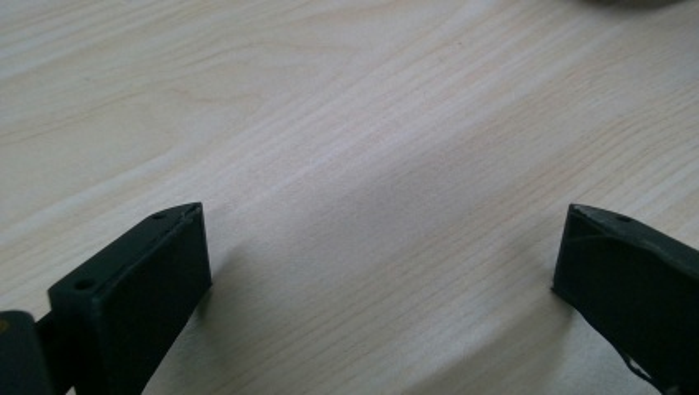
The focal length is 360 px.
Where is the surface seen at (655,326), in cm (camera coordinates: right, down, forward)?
(5.6, 2.3, 6.5)

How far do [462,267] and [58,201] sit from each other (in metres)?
0.127

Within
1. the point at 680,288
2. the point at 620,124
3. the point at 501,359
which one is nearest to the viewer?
the point at 680,288

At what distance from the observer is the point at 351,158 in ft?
0.382

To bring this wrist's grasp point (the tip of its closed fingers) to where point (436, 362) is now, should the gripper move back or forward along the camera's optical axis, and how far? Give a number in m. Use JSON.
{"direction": "back", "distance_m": 0.020}

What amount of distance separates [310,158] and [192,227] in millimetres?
48

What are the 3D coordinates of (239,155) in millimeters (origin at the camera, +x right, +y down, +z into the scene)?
(-36, -14, 118)

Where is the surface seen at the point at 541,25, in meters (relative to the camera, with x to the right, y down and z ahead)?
(0.074, -0.066, 0.137)

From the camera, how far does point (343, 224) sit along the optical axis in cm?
10.8

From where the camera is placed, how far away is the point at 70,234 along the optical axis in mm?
109

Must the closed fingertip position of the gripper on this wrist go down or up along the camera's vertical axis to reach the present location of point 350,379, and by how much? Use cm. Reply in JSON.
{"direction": "down", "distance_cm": 4.0}

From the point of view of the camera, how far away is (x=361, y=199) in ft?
0.364

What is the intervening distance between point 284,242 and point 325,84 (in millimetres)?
59

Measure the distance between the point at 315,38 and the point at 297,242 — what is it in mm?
80

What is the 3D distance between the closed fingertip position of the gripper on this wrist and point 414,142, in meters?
0.029

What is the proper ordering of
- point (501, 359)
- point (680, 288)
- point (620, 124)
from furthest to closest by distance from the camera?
1. point (620, 124)
2. point (501, 359)
3. point (680, 288)

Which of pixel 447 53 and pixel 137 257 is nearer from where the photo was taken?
pixel 137 257

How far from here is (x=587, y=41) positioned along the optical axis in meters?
0.133

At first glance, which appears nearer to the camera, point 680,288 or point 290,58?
point 680,288

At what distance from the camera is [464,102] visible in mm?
124

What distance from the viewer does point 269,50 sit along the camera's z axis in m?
0.134

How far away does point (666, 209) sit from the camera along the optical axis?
0.107 metres

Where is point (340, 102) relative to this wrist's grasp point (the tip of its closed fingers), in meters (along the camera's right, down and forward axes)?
(-0.013, -0.041, 0.011)

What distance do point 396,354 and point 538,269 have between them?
0.155 feet

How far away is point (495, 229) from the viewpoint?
10.7 centimetres

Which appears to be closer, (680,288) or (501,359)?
(680,288)

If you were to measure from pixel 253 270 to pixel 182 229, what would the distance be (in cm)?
3.3
